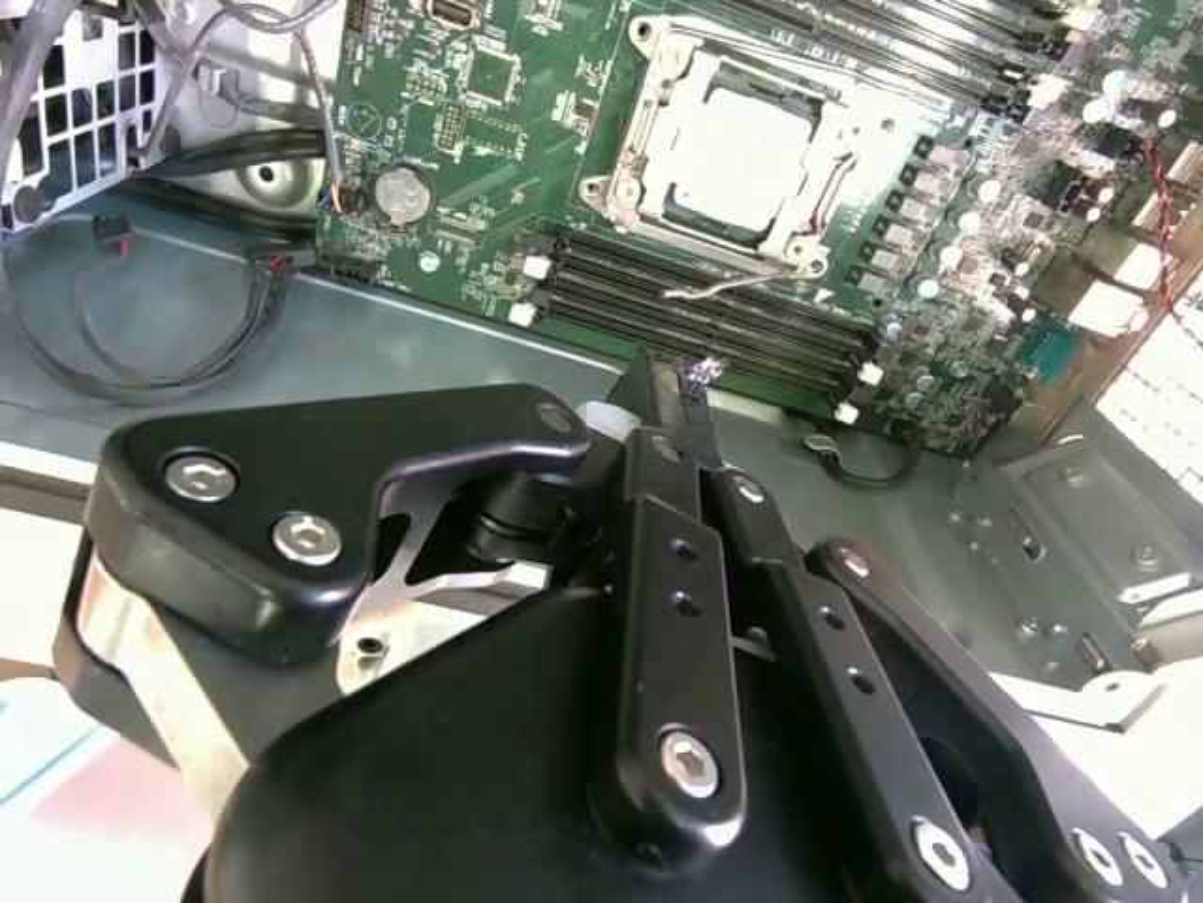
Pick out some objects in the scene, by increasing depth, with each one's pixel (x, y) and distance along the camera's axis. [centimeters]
- black cable: [264, 311]; 24.3 cm
- black RAM slot: [846, 40]; 25.0 cm
- black cable: [264, 138]; 27.9 cm
- black cable: [171, 168]; 28.3 cm
- green motherboard: [886, 217]; 28.5 cm
- black RAM slot: [671, 273]; 29.5 cm
- black cable: [271, 224]; 29.9 cm
- black RAM slot: [579, 309]; 30.3 cm
- black RAM slot: [718, 309]; 30.4 cm
- black RAM slot: [760, 345]; 31.4 cm
- black cable: [829, 459]; 31.4 cm

